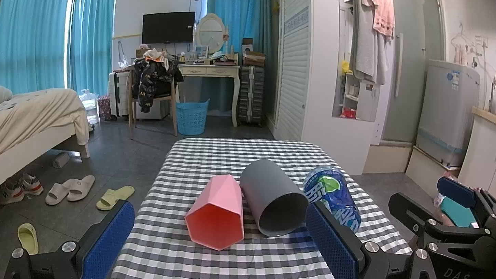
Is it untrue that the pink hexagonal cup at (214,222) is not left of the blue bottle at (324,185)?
Yes
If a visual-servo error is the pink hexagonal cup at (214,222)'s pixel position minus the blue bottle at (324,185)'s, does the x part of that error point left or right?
Left
